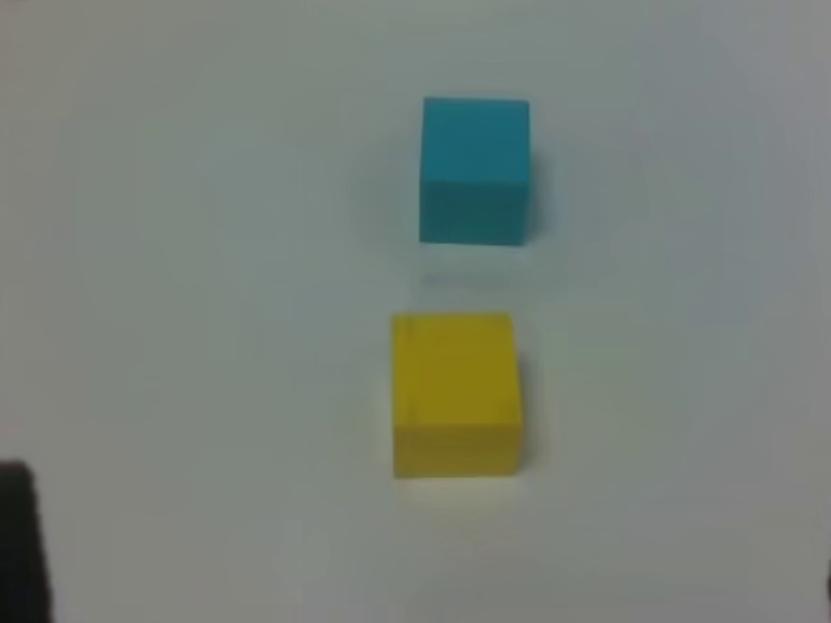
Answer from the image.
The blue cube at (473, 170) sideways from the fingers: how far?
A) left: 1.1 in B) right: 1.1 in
B
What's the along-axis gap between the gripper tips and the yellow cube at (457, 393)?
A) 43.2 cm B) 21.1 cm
B
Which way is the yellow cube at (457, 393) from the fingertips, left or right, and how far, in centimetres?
Right: 2.0 cm
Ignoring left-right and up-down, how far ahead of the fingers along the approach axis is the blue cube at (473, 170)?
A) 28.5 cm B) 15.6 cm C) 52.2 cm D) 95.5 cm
A
